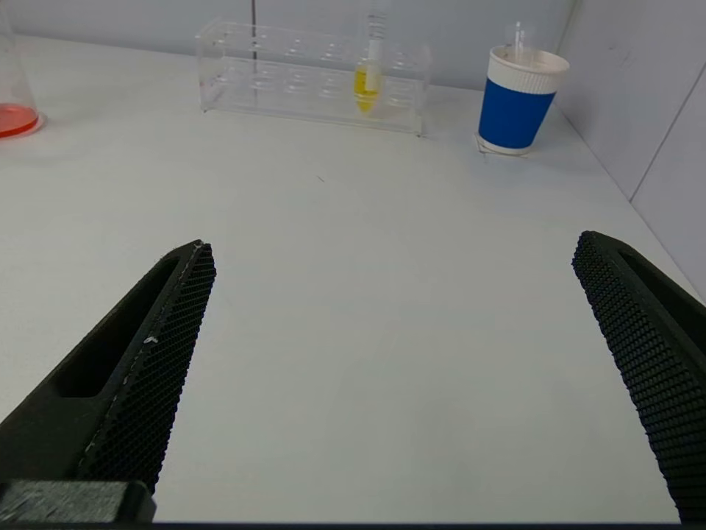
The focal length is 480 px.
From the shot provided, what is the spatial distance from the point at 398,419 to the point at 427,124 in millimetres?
386

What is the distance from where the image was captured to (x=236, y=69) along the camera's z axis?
60.6 cm

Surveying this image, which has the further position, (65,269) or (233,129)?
(233,129)

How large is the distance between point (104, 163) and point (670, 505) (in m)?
0.451

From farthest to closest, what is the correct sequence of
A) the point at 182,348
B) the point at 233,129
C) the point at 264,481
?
the point at 233,129, the point at 264,481, the point at 182,348

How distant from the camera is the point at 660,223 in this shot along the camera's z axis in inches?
16.01

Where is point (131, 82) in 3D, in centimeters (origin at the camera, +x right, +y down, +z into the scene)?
(-25.5, -20.9, 55.1)

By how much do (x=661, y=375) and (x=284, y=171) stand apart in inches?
14.78

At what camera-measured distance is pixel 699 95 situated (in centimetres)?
37.2

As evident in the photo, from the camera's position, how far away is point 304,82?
597 mm

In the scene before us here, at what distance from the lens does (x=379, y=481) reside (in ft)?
0.709

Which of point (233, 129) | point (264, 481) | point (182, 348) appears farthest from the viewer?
point (233, 129)

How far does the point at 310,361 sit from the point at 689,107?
0.365m

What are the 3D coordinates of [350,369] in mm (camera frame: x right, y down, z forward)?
(-1, 58, 264)

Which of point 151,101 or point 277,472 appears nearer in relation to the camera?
point 277,472

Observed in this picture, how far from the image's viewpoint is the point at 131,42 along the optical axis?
651 mm

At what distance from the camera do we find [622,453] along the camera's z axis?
0.239 meters

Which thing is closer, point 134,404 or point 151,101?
point 134,404

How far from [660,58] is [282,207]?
1.191ft

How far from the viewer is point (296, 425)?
0.234m

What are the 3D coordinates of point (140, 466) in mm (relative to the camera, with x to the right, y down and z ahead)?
(-37, 35, 84)

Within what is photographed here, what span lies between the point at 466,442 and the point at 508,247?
180 mm

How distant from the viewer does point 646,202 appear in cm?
42.8
